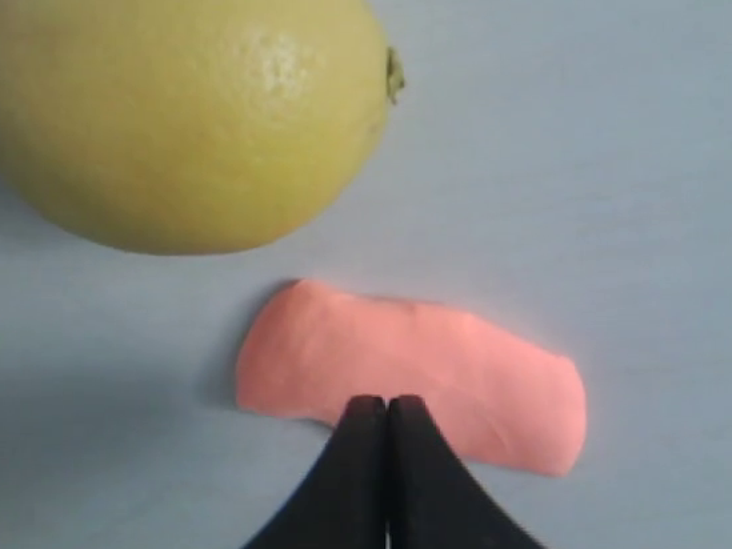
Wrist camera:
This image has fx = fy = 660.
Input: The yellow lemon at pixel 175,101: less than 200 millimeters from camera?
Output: yes
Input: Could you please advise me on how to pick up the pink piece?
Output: Grip it gently across its narrow side
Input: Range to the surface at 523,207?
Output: ~143 millimeters
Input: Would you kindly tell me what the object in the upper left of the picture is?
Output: It is a yellow citrus fruit that looks like a lemon.
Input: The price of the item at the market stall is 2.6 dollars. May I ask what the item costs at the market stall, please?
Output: The item costs 2.6 dollars.
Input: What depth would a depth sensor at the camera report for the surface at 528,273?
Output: ~148 millimeters
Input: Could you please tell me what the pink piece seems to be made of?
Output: Soft foam or fabric
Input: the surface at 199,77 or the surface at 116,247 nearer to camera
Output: the surface at 199,77
